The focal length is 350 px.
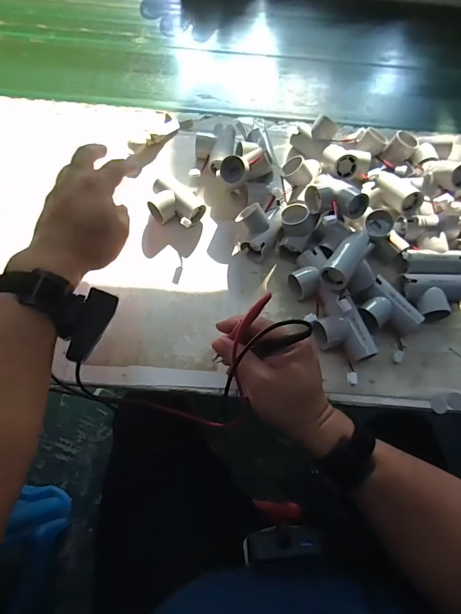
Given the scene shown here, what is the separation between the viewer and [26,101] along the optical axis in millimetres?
578

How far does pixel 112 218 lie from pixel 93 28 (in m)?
0.580

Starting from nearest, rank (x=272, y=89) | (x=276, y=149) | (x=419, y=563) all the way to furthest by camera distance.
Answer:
(x=419, y=563) < (x=276, y=149) < (x=272, y=89)

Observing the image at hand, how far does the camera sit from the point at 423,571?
0.288m

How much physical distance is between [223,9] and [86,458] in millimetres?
1278

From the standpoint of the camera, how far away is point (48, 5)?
706mm

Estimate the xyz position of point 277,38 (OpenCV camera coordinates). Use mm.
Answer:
(125, -719, 939)

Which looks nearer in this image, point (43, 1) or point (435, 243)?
point (435, 243)

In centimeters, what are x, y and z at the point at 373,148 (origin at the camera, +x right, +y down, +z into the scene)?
(20.9, -23.1, 51.2)

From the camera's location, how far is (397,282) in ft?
1.487

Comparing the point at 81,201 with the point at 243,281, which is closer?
the point at 81,201

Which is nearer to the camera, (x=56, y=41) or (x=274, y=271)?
(x=274, y=271)

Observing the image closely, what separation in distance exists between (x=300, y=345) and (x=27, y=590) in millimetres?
936

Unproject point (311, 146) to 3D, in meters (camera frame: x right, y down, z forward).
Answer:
(0.121, -0.242, 0.529)

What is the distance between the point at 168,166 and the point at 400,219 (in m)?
0.342

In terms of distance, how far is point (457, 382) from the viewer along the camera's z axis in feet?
1.342

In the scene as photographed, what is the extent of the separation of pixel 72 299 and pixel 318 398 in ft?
0.811

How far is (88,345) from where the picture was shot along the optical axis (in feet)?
1.092

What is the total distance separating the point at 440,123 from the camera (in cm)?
61.5

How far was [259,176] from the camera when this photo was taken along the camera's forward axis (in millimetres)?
481

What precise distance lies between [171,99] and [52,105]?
0.641ft

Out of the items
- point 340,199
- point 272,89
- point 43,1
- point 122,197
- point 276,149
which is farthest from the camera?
point 43,1

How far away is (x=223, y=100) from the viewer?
0.610 metres
